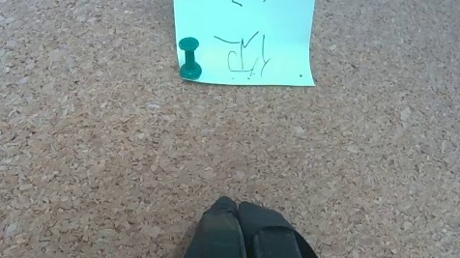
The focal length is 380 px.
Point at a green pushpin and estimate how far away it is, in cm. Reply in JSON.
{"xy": [188, 56], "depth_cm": 13.2}
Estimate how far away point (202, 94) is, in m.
0.13
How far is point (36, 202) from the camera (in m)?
0.10
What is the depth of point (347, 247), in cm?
10.9
